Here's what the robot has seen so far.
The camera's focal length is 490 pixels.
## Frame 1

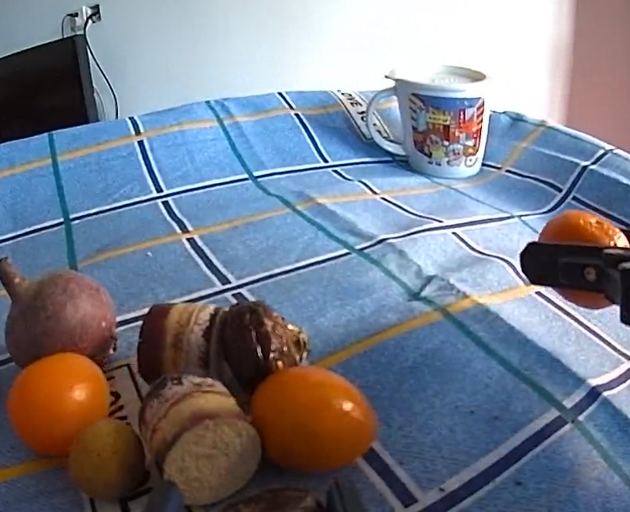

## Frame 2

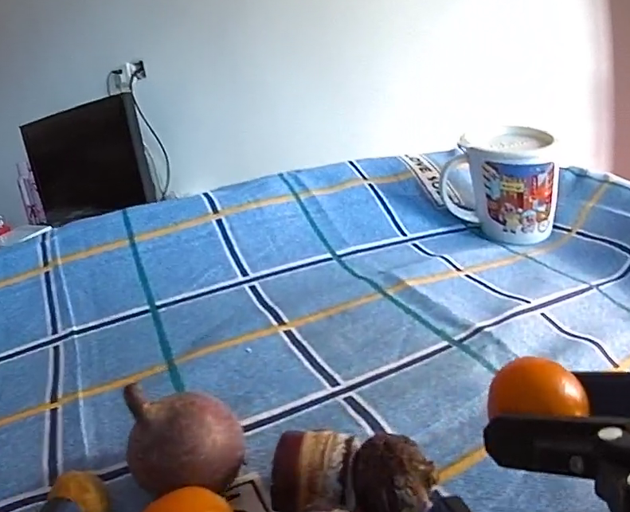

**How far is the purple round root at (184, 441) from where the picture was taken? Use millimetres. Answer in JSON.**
{"answer_mm": 169}

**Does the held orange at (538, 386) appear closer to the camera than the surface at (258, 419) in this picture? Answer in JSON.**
{"answer": true}

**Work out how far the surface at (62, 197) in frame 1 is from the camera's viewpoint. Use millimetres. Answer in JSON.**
{"answer_mm": 357}

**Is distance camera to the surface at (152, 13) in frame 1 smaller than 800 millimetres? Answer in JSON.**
{"answer": false}

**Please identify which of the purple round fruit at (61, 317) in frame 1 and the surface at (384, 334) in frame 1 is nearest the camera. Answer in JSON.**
{"answer": "purple round fruit at (61, 317) in frame 1"}

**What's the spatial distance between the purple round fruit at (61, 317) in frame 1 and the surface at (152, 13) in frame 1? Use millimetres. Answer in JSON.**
{"answer_mm": 1531}

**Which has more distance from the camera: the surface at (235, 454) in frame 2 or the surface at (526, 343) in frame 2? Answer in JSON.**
{"answer": "surface at (526, 343) in frame 2"}

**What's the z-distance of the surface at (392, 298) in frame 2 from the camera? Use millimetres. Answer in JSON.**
{"answer_mm": 342}

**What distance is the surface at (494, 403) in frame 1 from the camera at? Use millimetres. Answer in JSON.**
{"answer_mm": 177}

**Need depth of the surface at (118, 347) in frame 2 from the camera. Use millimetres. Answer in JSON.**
{"answer_mm": 312}

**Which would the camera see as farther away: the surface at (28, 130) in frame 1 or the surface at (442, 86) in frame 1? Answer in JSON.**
{"answer": "surface at (28, 130) in frame 1"}

